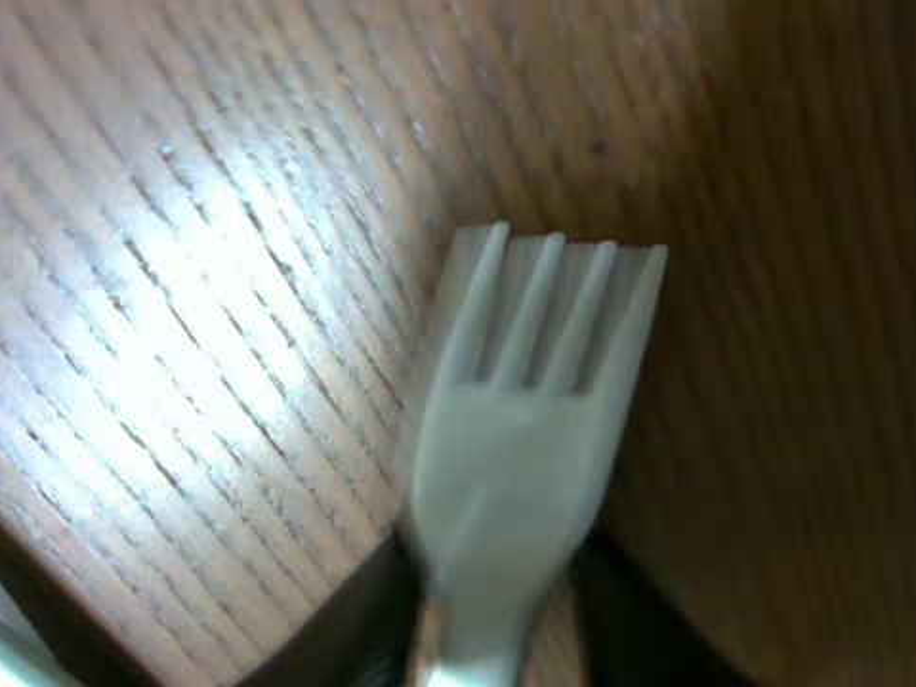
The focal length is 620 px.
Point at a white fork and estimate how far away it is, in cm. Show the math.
Position in the image: (535, 373)
Edge pixels: (416, 445), (608, 476)
Apparent size = sqrt((608 - 416)^2 + (476 - 445)^2) = 194 px
Real size ≈ 2.5 cm
Distance from the camera = focal length * real size / apparent size = 620 * 2.5 / 194 = 8.0 cm
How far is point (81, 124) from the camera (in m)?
0.069
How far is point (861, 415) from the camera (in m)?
0.084
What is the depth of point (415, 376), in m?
0.081
